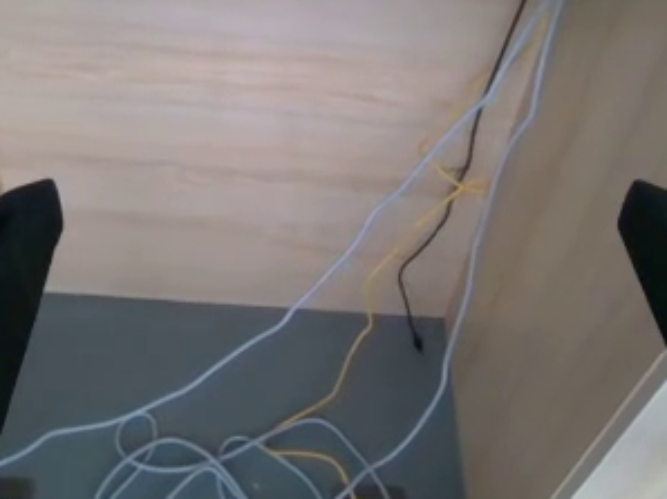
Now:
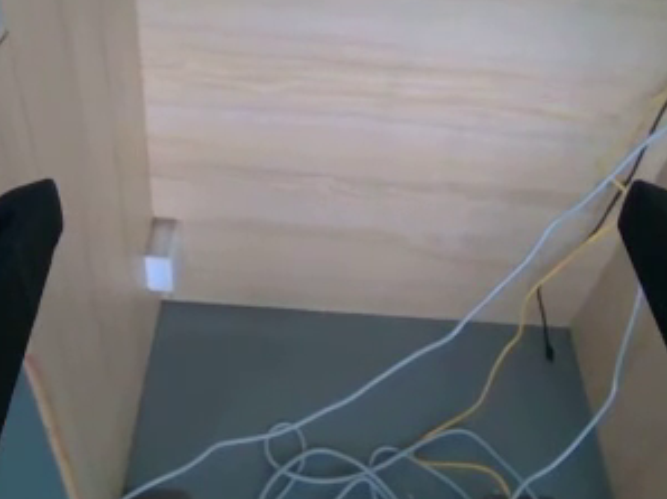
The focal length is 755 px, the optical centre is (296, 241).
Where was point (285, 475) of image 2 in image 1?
[130, 464]
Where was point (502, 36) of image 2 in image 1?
[313, 22]
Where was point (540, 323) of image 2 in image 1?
[403, 312]
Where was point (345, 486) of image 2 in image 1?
[189, 475]
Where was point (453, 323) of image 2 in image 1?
[326, 314]
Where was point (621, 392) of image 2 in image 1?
[472, 382]
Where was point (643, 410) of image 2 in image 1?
[485, 400]
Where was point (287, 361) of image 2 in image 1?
[153, 350]
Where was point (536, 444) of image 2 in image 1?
[392, 434]
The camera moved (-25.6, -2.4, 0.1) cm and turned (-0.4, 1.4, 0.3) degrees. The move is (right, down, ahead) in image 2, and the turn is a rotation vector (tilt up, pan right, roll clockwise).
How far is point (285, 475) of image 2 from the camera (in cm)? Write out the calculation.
Match in image 1: (130, 464)
Lens distortion: small
With the camera's turn undone = (130, 464) rotated by (0.4, -1.4, -0.3) degrees = (112, 460)
Shift in x = 112 - 285 = -173 px
Pixels from centre = 112 - 296 = -184 px
Depth = (focal length * move right - pixels from centre * move ahead) / shift = (755 * (-25.6) - (-184) * 0.1) / (-173) = (-19328 - (-18.4)) / (-173) = -19309.6 / (-173) = 111.6 cm
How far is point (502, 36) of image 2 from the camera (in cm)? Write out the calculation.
Match in image 1: (313, 22)
Lens distortion: small
With the camera's turn undone = (313, 22) rotated by (0.4, -1.4, -0.3) degrees = (293, 16)
Shift in x = 293 - 502 = -209 px
Pixels from centre = 293 - 296 = -3 px
Depth = (focal length * move right - pixels from centre * move ahead) / shift = (755 * (-25.6) - (-3) * 0.1) / (-209) = (-19328 - (-0.3)) / (-209) = -19327.7 / (-209) = 92.5 cm
